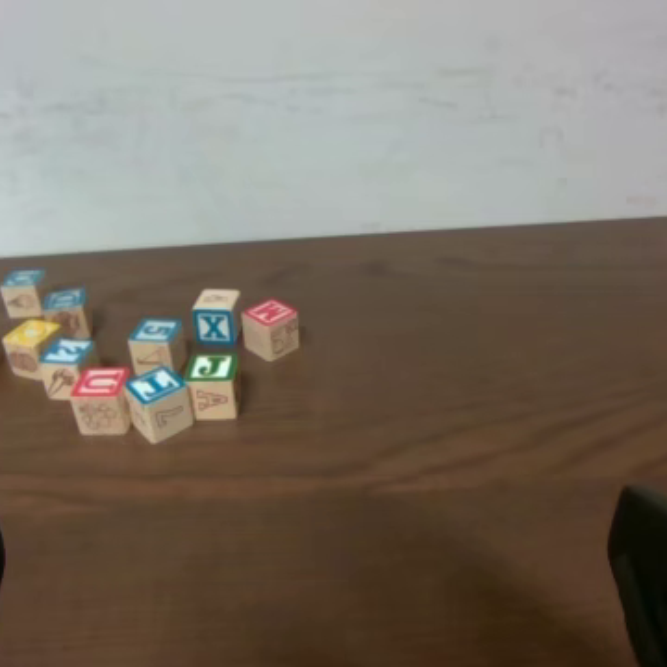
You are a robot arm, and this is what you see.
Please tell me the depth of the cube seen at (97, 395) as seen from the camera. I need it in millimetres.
359 millimeters

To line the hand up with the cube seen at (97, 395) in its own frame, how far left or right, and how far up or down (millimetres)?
120 millimeters to the left, then 113 millimeters down

